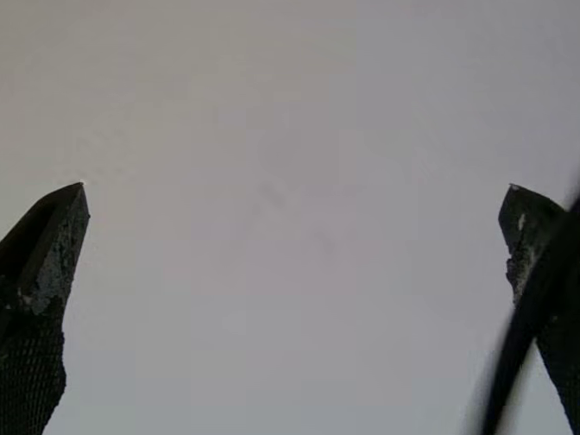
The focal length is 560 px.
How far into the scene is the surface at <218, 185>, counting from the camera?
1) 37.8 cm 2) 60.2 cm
1

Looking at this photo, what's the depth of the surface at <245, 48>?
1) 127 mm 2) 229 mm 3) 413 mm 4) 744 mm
3

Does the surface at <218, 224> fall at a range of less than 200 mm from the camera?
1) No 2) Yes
1

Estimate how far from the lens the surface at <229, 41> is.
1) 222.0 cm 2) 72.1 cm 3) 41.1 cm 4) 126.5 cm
3

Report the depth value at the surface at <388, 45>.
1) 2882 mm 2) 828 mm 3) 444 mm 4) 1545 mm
3

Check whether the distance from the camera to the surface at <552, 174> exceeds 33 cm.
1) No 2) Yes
2

